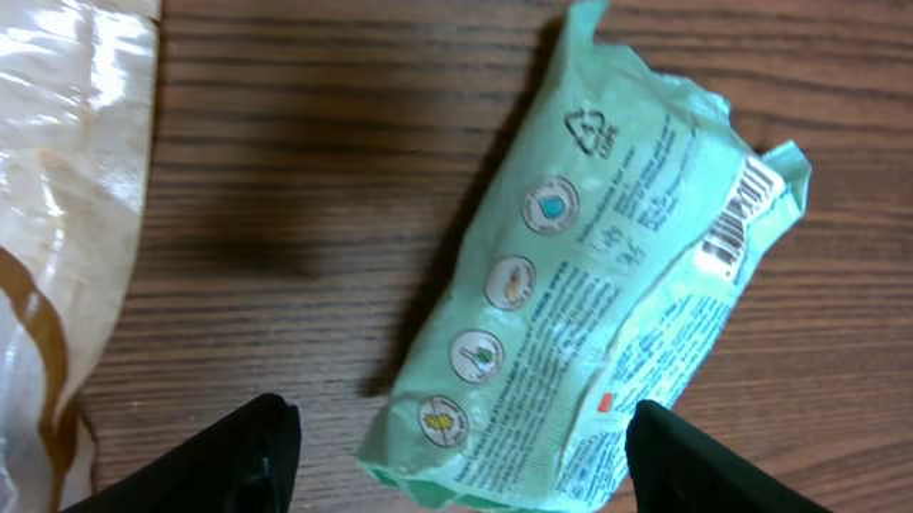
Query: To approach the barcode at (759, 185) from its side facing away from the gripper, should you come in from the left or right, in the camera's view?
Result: Right.
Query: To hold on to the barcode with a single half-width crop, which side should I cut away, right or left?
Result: Left.
